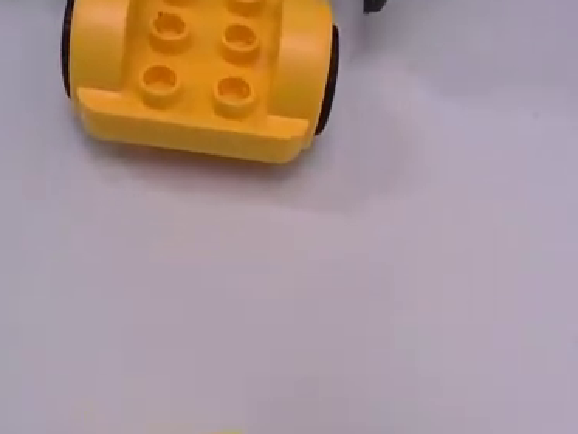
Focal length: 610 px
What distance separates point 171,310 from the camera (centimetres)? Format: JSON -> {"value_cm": 13}
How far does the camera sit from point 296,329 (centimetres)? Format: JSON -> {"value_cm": 13}
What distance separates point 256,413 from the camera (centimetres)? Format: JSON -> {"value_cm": 12}
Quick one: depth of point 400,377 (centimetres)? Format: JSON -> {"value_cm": 13}
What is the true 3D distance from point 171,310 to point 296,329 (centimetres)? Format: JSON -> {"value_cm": 3}
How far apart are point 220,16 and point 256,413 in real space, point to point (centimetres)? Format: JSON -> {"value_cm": 9}
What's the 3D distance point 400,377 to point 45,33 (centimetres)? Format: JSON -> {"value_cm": 13}
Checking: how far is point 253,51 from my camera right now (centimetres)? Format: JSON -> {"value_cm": 14}
